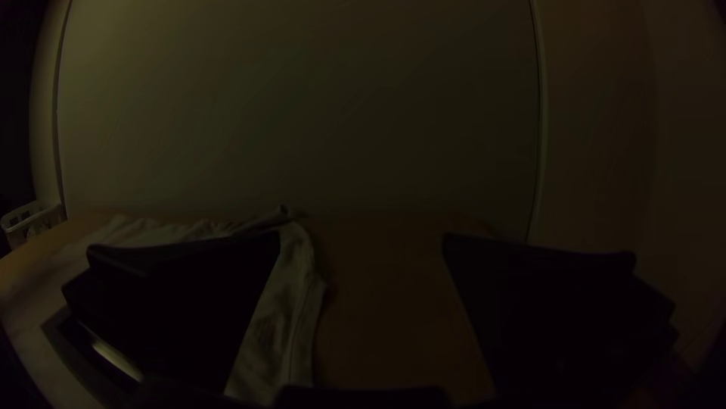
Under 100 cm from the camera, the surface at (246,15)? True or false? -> True.
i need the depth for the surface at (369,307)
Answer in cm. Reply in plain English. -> 27.2 cm or so.
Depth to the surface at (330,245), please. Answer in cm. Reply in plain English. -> Close to 43.3 cm.
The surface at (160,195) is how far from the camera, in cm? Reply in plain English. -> Maybe 57.2 cm.
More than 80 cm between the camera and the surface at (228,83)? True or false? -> False.
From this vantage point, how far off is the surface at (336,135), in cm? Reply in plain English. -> The camera is 57.4 cm from the surface at (336,135).
